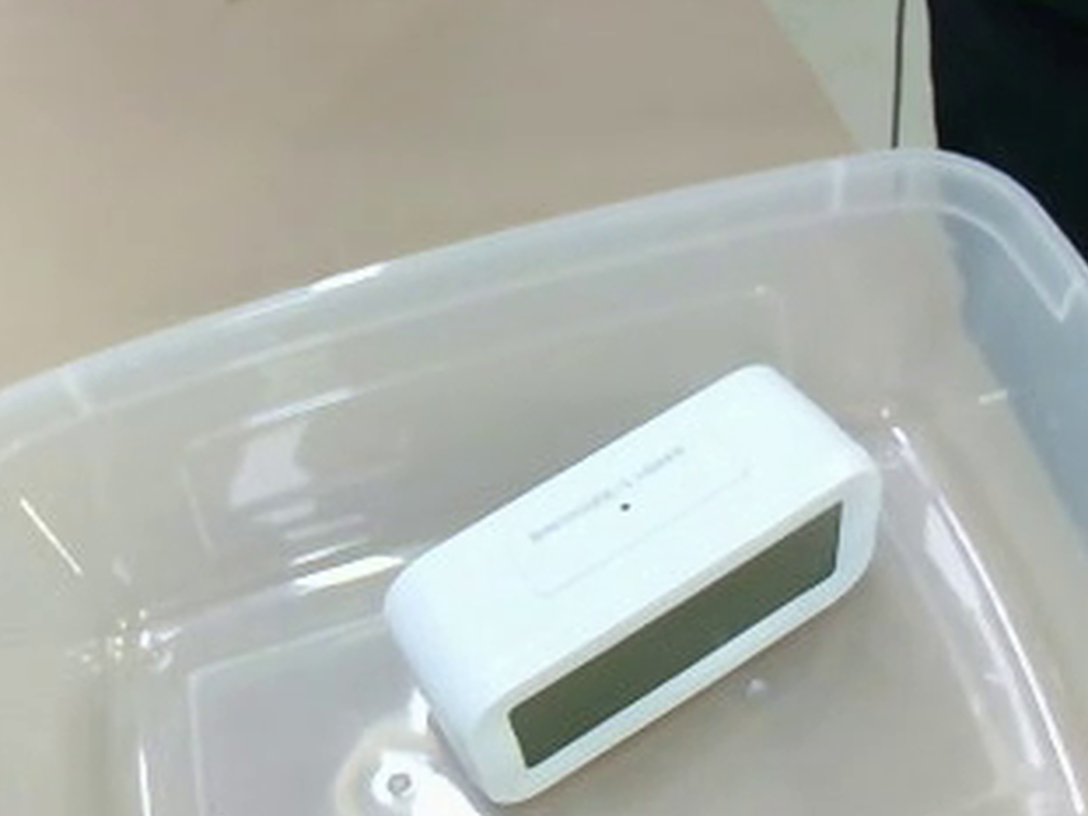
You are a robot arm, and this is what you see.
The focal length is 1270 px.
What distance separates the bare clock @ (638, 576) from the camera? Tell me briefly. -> The distance between the lens and the bare clock @ (638, 576) is 31.9 cm.
